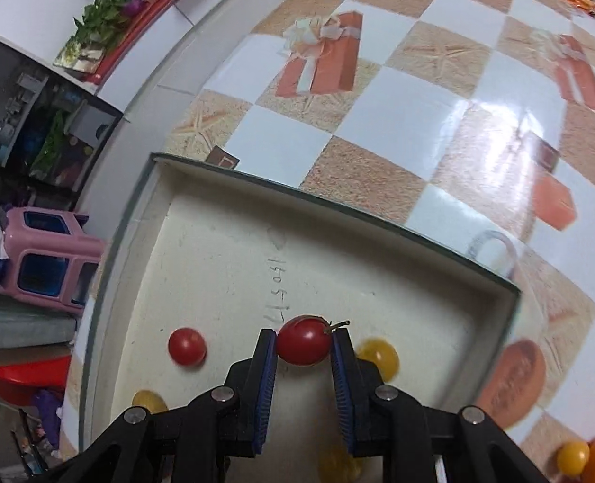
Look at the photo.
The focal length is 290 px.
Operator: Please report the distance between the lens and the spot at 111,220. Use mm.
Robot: Approximately 1047 millimeters
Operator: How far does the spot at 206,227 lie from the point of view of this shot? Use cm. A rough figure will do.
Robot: Approximately 17 centimeters
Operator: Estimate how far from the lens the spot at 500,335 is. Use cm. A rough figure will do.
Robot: Approximately 9 centimeters
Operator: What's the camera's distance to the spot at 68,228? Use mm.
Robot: Approximately 932 millimeters
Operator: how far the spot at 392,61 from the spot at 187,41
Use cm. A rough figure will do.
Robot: Approximately 144 centimeters
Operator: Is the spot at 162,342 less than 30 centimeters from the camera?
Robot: Yes
